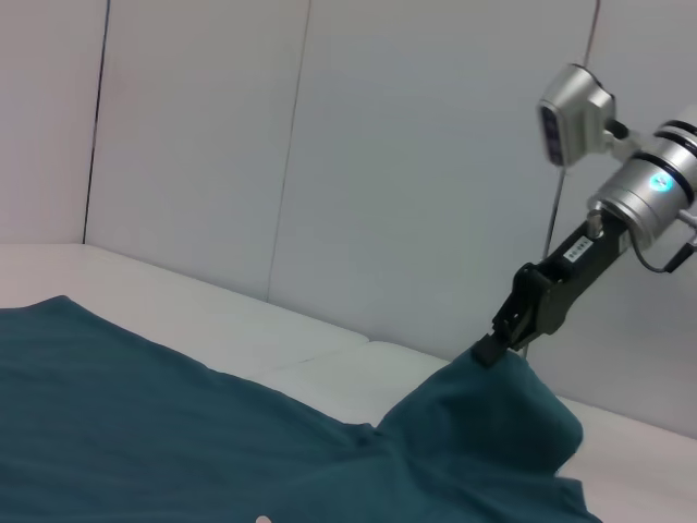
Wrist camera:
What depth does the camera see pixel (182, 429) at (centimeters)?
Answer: 50.5 centimeters.
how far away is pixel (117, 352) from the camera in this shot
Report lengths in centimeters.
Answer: Around 64.2 centimeters.
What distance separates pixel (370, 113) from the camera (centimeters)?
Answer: Around 88.9 centimeters.
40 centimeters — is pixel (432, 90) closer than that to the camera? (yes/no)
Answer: no
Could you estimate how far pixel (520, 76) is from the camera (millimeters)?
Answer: Looks like 790 millimeters.
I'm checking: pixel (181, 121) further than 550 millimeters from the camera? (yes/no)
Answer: yes
